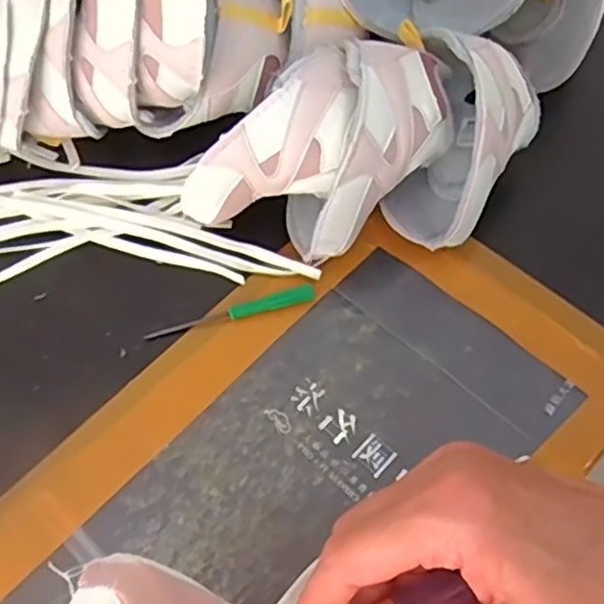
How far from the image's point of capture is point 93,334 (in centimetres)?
38.6

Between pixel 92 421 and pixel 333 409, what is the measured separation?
127 mm

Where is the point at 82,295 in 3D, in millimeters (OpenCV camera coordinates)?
(-130, -4, 398)

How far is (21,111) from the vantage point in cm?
38.6

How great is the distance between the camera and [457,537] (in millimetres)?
198

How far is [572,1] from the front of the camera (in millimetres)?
434

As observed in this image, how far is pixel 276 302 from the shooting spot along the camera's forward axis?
38.2cm

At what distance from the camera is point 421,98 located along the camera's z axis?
36.7 cm

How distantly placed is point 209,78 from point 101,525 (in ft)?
0.846

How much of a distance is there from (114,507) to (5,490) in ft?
0.195

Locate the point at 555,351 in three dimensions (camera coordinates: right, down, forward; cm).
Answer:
(13.8, 2.7, 36.6)

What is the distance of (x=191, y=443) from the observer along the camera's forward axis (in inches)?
13.75

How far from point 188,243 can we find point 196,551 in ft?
0.584

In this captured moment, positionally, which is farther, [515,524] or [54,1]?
[54,1]

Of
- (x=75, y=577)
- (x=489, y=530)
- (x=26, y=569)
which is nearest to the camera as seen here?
(x=489, y=530)

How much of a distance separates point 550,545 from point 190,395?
0.695 ft

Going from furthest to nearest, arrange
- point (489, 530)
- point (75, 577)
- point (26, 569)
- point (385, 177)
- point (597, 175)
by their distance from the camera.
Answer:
point (597, 175) → point (385, 177) → point (26, 569) → point (75, 577) → point (489, 530)

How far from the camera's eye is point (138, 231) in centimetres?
41.3

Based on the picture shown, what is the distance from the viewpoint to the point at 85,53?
375mm

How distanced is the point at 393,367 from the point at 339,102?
0.476 feet

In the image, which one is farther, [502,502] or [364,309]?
[364,309]

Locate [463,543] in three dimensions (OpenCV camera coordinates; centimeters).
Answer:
(4.7, 7.1, 19.8)

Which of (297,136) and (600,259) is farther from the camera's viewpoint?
(600,259)
